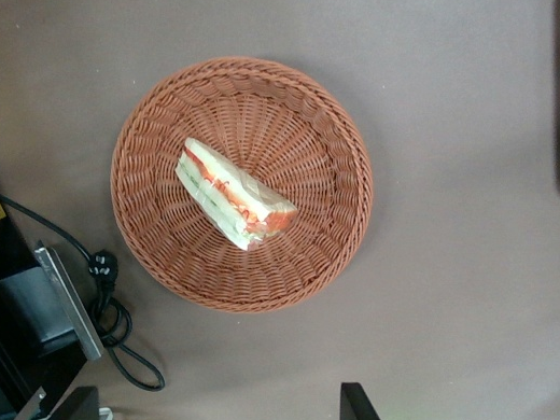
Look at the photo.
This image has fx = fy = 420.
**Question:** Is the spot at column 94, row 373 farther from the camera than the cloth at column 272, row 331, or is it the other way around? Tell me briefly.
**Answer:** I can't tell, because I don't see any cloth.

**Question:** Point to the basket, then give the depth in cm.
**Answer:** column 153, row 247, 50.1 cm

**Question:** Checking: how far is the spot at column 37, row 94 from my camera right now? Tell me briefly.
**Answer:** 49.0 cm.

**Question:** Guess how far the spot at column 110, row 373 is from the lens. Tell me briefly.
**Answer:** Depth: 60.1 cm.

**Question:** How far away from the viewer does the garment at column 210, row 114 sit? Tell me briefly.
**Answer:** This photo doesn't show any garment.

